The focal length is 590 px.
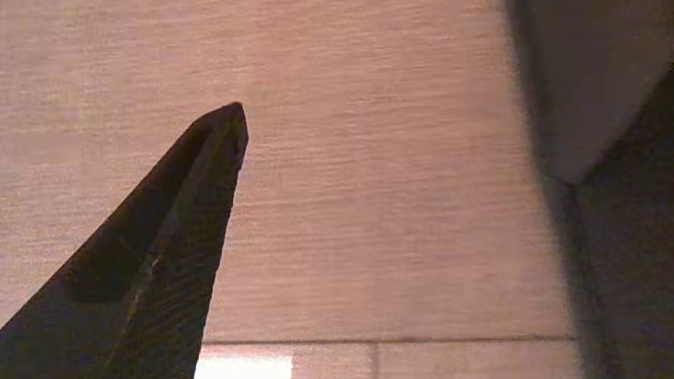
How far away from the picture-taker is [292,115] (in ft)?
0.66

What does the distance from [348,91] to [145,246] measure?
4.76 inches

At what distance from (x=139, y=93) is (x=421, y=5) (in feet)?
0.33

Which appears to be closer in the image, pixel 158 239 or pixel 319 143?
pixel 158 239

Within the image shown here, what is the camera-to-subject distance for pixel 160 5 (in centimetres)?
21.6

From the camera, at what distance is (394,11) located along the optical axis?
197 millimetres

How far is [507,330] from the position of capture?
0.18 metres

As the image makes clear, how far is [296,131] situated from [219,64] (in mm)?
36

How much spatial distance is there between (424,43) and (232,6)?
6.8 centimetres

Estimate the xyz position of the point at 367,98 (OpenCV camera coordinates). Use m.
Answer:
(0.011, -0.030, 0.196)

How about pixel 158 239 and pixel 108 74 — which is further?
pixel 108 74

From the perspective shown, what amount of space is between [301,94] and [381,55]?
30mm

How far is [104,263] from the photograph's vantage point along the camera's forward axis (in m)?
0.09

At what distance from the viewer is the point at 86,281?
0.08 metres

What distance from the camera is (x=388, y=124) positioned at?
0.19 m

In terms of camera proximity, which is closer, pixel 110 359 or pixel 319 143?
pixel 110 359

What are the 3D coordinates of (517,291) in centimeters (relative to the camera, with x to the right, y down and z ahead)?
(5.5, 3.1, 17.9)

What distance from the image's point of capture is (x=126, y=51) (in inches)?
8.57

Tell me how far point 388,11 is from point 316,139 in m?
0.05

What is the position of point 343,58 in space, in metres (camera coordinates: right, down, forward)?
(0.003, -0.044, 0.198)

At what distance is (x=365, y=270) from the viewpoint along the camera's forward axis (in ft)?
0.62
